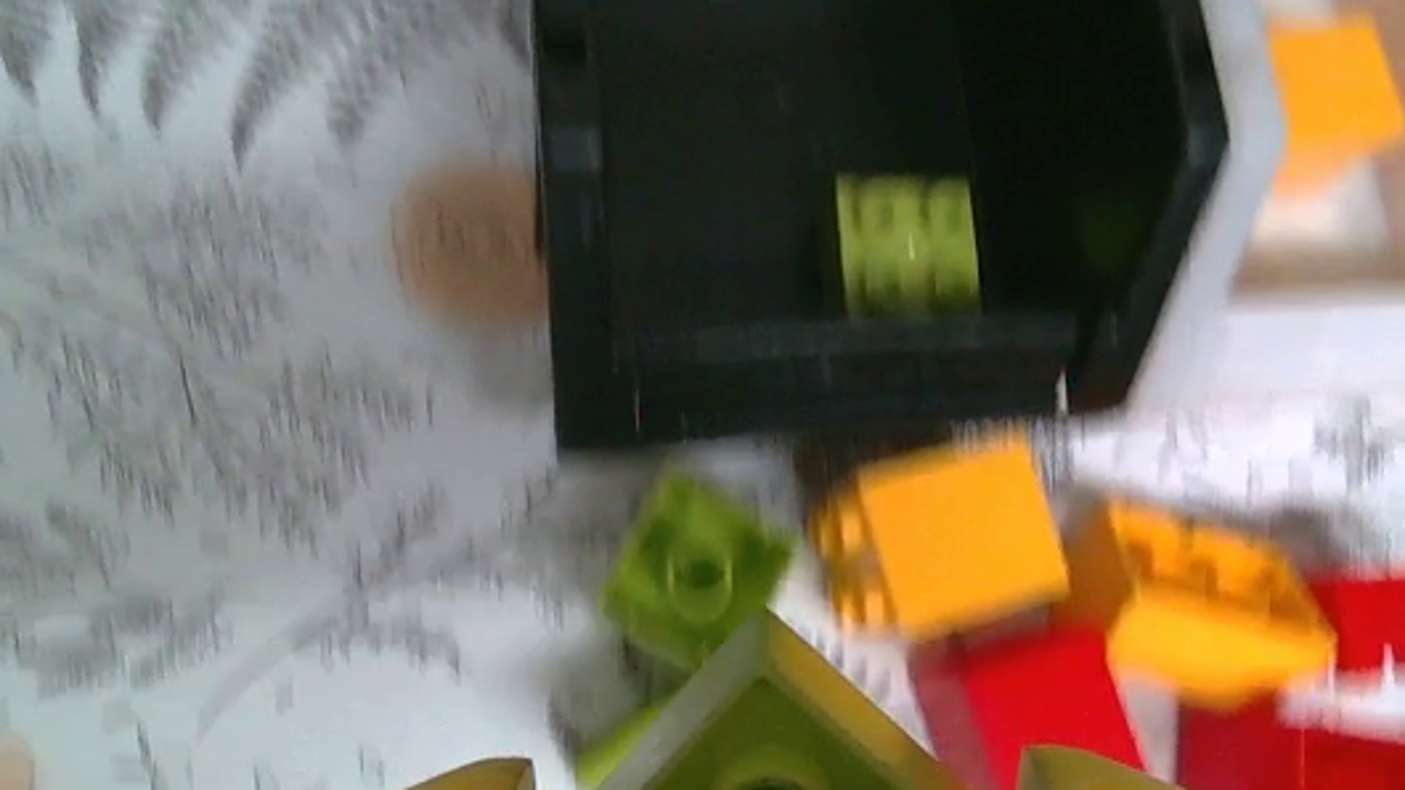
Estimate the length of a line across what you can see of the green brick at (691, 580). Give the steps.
Real span ≈ 3.3 cm
Edge pixels: (651, 650), (736, 503)
Span in pixels = √((736 - 651)² + (650 - 503)²) = 170 px
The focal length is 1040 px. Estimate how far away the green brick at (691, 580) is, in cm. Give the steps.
Depth = focal length · real span / span in pixels = 1040 · 3.3 / 170 = 20.2 cm
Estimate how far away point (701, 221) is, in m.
0.240
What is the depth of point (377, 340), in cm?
22.3
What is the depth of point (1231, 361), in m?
0.220
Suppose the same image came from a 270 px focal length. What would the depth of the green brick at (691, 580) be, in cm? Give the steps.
Depth = focal length · real span / span in pixels = 270 · 3.3 / 170 = 5.2 cm
